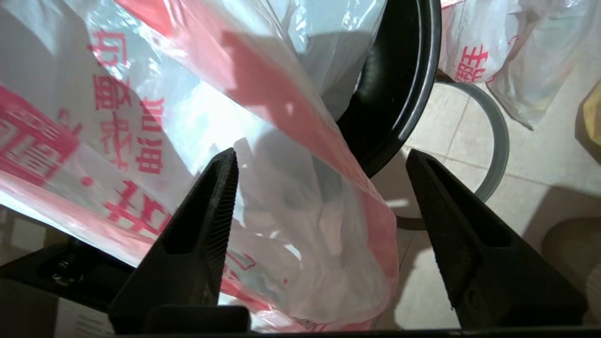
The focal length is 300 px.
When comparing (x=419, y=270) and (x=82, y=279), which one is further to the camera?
(x=419, y=270)

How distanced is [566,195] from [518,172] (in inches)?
3.46

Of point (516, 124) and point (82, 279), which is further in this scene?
point (516, 124)

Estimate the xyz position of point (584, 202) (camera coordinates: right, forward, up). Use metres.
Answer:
(0.455, 0.481, -0.051)

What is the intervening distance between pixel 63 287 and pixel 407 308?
1.779ft

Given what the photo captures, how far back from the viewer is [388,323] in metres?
0.591

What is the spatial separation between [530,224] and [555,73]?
0.802ft

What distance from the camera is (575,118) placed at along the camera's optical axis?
1.467 feet

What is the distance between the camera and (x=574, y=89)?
43.6 centimetres

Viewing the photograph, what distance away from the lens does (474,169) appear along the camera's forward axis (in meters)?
0.489

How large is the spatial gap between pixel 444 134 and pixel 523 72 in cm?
12.9

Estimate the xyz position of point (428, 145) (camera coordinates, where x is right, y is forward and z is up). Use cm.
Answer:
(20.5, 48.6, 4.0)

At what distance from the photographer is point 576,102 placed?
44.1 cm

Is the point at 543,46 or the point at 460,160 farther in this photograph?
the point at 460,160

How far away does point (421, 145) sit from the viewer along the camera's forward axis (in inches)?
19.18

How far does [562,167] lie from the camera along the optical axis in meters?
0.470

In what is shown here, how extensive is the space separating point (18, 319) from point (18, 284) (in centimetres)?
4.7

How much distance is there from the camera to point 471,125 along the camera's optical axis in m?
0.472

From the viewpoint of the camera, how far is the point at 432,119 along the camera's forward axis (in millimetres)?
476

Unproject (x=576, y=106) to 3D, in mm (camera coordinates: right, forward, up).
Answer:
(408, 443, 94)

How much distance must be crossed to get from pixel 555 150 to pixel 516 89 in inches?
5.50
